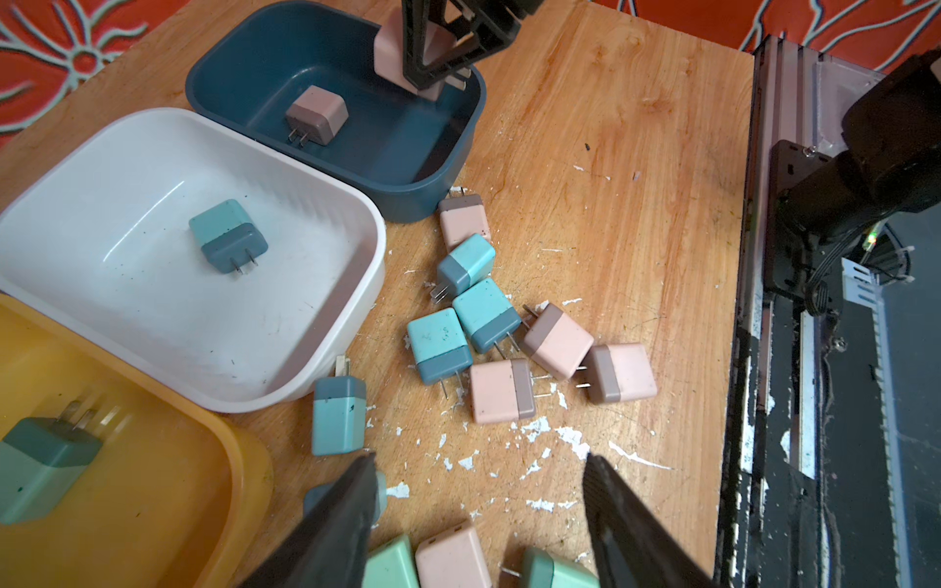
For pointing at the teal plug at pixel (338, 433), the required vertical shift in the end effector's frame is down.
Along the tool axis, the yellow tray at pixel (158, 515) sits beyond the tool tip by 0.068 meters.
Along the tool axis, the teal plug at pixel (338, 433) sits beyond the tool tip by 0.086 meters.
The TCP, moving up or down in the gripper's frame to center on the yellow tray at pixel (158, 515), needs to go 0.139 meters down.
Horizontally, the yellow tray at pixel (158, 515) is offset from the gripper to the left.
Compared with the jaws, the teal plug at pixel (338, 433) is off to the left.
